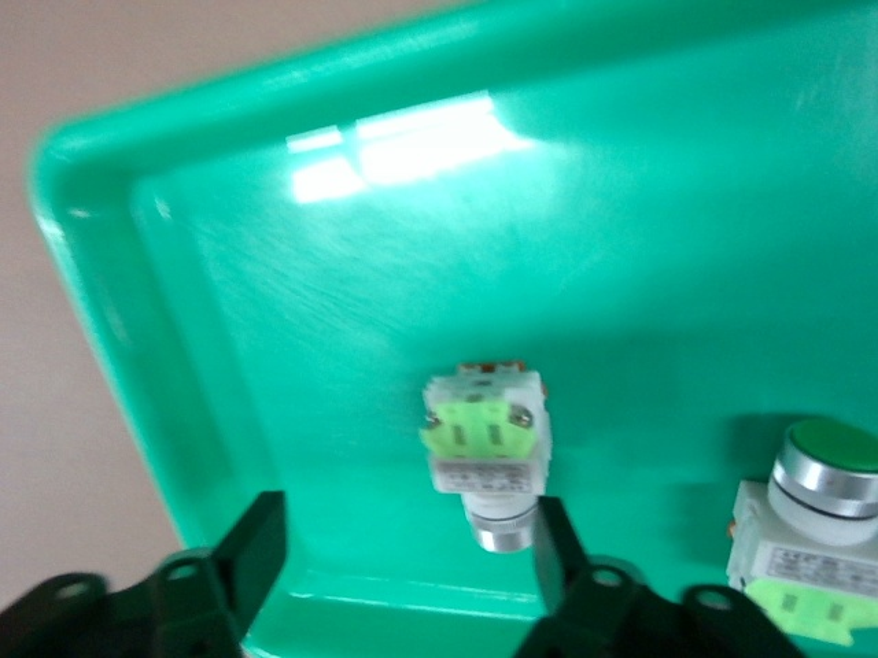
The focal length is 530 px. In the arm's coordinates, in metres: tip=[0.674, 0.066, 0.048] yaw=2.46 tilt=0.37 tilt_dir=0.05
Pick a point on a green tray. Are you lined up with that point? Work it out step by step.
Green tray: pixel (618, 195)
Spot straight below the gripper: (452, 452)
Error right in the picture ≈ 0.055 m
Error up in the picture ≈ 0.099 m
Picture right, in the arm's axes = (cos(yaw), sin(yaw)) = (cos(2.46), sin(2.46)) = (-0.777, 0.630)
Picture up, in the arm's axes = (-sin(yaw), cos(yaw)) = (-0.630, -0.777)
Move = error right × picture right + error up × picture up = 0.055 × (-0.777, 0.630) + 0.099 × (-0.630, -0.777) = (-0.105, -0.042) m
New position = tip + move = (0.674, 0.066) + (-0.105, -0.042) = (0.569, 0.024) m
Length of the move = √((-0.105)² + (-0.042)²) = 0.113 m
Lined up (within 0.02 m)? 0.113 ≥ 0.02, so no
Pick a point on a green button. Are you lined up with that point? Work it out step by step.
Green button: pixel (837, 444)
Spot straight below the gripper: (452, 452)
Error right in the picture ≈ 0.120 m
Error up in the picture ≈ 0.030 m
Picture right, in the arm's axes = (cos(yaw), sin(yaw)) = (cos(2.46), sin(2.46)) = (-0.777, 0.630)
Picture up, in the arm's axes = (-sin(yaw), cos(yaw)) = (-0.630, -0.777)
Move = error right × picture right + error up × picture up = 0.120 × (-0.777, 0.630) + 0.030 × (-0.630, -0.777) = (-0.112, 0.052) m
New position = tip + move = (0.674, 0.066) + (-0.112, 0.052) = (0.562, 0.118) m
Length of the move = √((-0.112)² + 0.052²) = 0.123 m
Lined up (within 0.02 m)? 0.123 ≥ 0.02, so no
